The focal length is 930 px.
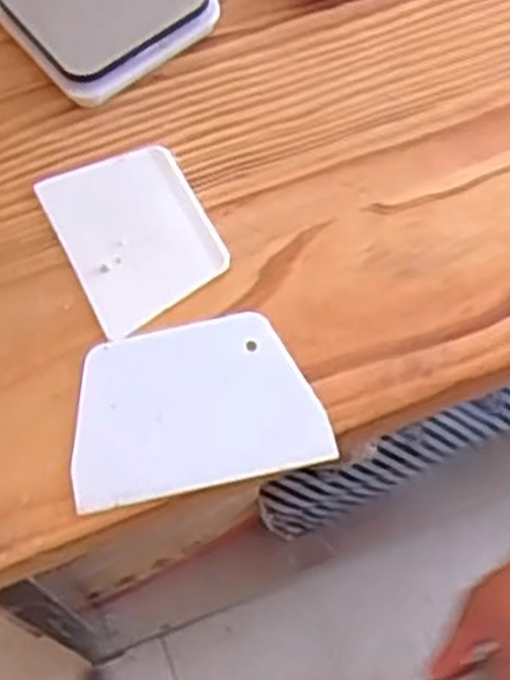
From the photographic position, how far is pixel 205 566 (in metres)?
1.104

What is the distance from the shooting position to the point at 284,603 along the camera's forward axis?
1174mm

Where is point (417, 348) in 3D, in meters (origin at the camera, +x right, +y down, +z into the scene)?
(0.100, 0.005, 0.592)

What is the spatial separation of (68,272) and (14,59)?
0.187 m

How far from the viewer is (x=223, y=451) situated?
0.562 metres

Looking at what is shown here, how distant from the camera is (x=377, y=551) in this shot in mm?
1179

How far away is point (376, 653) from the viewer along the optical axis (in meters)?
1.158

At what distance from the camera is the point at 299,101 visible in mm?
675

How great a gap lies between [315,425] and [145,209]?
0.188m

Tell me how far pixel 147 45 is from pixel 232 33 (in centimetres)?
7.3

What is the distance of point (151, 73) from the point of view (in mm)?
675

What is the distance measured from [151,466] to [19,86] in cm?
31.1

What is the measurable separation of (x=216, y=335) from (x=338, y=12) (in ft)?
0.887

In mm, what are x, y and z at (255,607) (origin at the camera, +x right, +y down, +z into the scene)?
(-1, 334, 1171)

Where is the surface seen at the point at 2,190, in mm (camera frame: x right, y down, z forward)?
(-179, -105, 643)

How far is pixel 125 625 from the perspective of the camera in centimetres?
109.1

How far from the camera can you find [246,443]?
1.849ft
